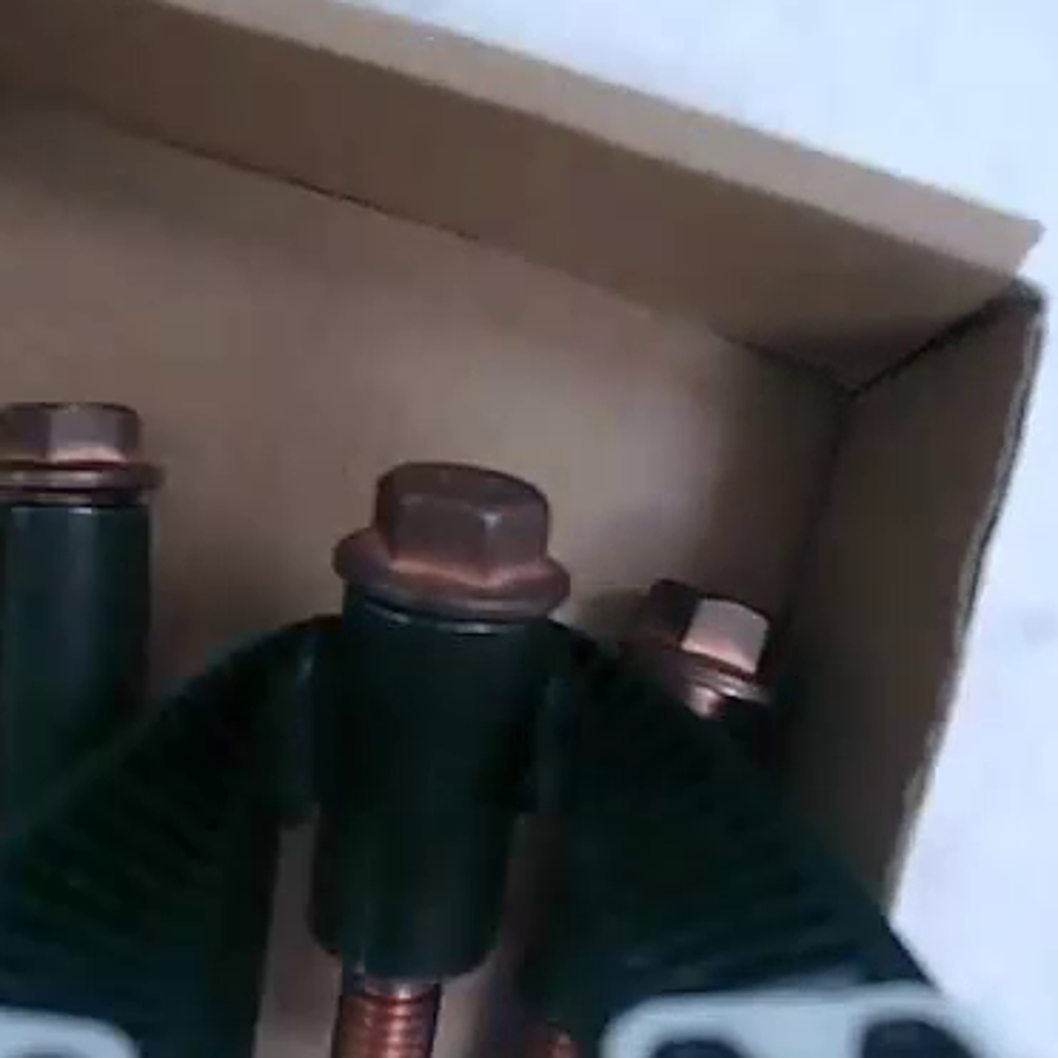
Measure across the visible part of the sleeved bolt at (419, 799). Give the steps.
True size ~ 1.8 cm
Opposite edges: (323, 791), (513, 807)
Size in pixels = sqrt((513 - 323)**2 + (807 - 791)**2) = 191 px
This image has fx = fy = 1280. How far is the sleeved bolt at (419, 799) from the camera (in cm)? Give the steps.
Depth = focal length * true size / size in pixels = 1280 * 1.8 / 191 = 12.1 cm
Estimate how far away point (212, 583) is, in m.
0.16
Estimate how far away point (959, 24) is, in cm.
16.9
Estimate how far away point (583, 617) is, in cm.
15.8
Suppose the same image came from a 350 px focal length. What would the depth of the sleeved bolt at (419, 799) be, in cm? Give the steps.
Depth = focal length * true size / size in pixels = 350 * 1.8 / 191 = 3.3 cm
